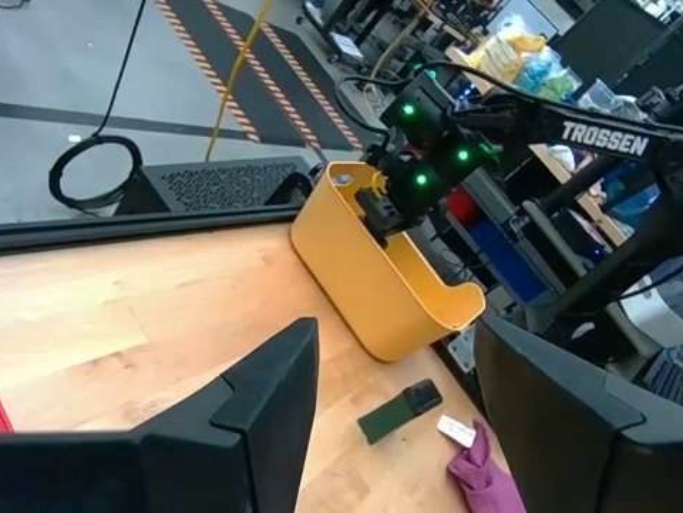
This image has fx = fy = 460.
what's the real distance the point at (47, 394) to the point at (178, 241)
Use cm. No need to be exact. Around 22 cm, point to point.
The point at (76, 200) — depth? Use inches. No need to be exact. Looks like 59 in.
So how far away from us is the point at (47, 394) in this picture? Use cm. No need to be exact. Its depth is about 35 cm.
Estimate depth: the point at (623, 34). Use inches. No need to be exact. 99 in.
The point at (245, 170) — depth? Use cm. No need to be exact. Close to 121 cm.
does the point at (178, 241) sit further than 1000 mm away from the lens No.
